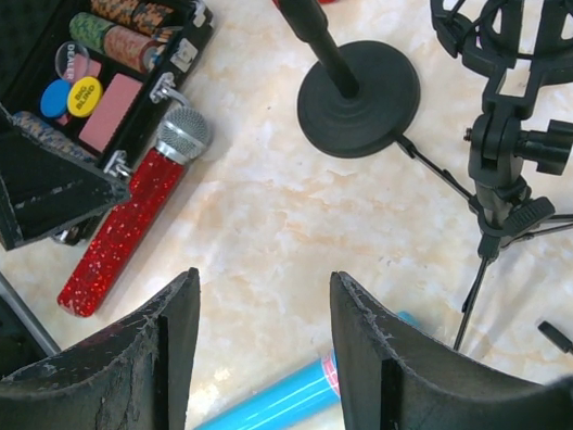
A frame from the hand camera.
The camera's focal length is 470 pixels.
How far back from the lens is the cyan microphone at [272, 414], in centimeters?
About 34.7 centimeters from the camera.
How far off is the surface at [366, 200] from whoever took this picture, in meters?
The camera is 0.396 meters from the surface at [366, 200].
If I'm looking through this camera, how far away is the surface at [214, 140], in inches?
The surface at [214, 140] sits about 19.0 inches away.
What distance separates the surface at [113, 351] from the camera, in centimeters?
8.3 centimeters, roughly.
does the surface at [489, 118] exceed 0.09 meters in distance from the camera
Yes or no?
yes
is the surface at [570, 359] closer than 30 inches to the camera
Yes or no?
yes
